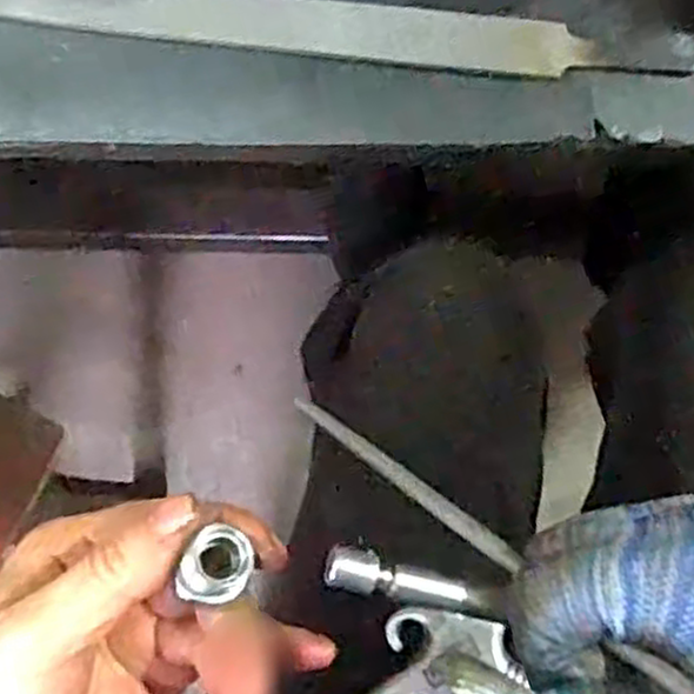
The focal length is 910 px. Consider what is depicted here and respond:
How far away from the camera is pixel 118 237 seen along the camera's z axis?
2.983ft

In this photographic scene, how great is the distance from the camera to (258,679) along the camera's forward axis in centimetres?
26.6

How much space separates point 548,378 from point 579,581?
258 millimetres

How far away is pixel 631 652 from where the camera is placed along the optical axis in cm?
22.8

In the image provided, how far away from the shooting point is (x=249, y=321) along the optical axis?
1001mm

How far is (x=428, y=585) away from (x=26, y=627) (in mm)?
108

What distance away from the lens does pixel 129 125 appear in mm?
391

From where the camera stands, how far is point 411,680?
0.410m

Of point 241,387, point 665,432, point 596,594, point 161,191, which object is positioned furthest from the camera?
point 241,387

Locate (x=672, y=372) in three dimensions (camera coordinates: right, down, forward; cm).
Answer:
(16.3, 1.3, 44.5)

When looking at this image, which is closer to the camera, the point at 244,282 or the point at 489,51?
the point at 489,51

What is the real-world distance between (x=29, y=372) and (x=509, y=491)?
0.661 metres

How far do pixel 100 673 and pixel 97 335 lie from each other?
74.3 cm

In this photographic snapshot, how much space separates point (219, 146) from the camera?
0.400 m

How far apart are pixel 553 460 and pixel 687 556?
25.6cm

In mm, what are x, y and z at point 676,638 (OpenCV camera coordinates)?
(80, 71, 217)

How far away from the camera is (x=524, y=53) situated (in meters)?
0.370

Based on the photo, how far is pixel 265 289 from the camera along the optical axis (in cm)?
101.0

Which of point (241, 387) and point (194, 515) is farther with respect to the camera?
point (241, 387)

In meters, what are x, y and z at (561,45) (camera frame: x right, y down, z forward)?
(0.088, -0.124, 0.368)

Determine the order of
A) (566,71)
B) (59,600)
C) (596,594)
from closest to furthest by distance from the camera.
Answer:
(596,594), (59,600), (566,71)

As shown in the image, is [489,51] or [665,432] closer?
[489,51]

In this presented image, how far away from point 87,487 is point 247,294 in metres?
0.261
